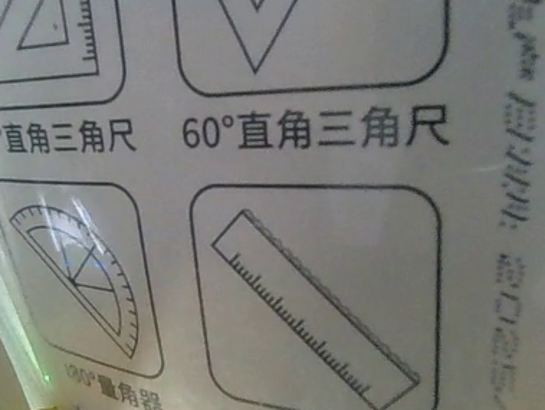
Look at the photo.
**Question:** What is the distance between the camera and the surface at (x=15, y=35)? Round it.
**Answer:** 7 cm.

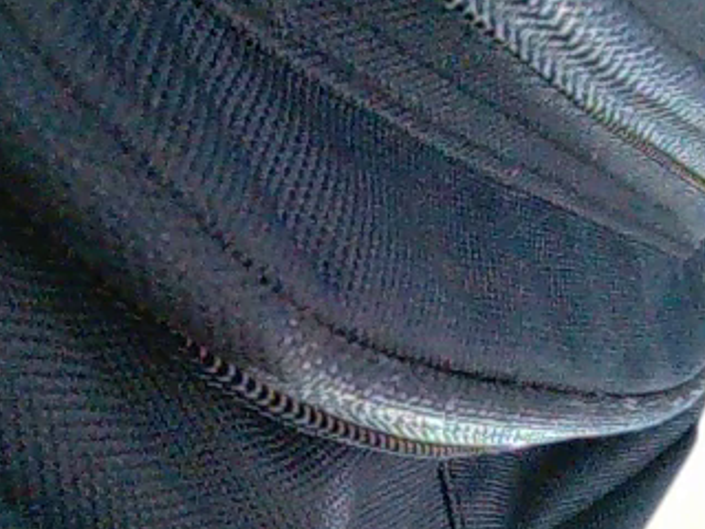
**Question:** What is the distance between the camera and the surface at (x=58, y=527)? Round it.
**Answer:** 6 cm.

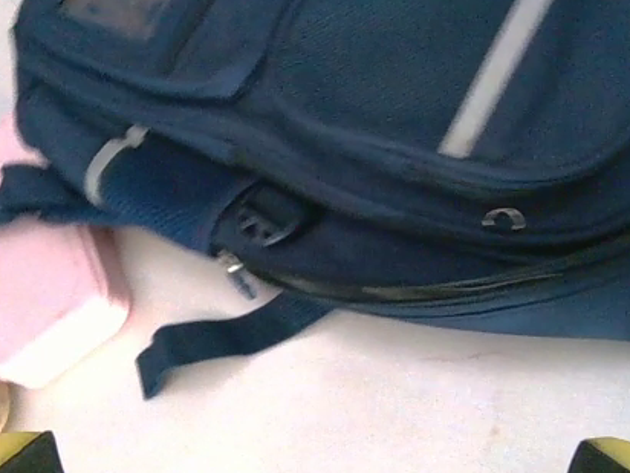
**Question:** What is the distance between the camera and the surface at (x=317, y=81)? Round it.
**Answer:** 27 cm.

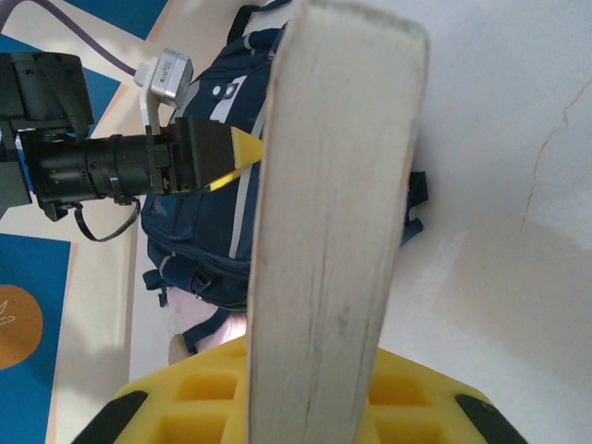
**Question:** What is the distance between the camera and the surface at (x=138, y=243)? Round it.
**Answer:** 86 cm.

